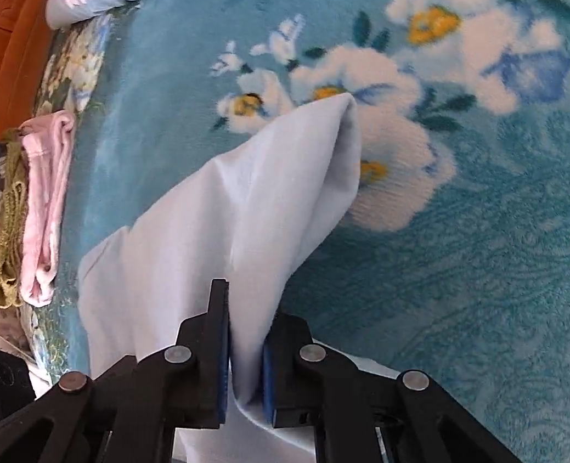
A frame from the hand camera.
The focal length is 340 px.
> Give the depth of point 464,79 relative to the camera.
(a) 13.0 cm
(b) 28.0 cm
a
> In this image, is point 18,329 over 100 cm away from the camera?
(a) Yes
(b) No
b
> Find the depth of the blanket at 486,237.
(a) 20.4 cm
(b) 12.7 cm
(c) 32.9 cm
b
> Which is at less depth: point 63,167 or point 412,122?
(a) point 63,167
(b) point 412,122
b
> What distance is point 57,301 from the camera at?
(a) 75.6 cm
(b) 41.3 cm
b
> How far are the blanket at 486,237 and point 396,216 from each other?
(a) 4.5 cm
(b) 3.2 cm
a
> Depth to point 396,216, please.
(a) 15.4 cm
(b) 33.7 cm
a
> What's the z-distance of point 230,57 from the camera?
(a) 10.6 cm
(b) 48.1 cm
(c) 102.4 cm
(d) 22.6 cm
d
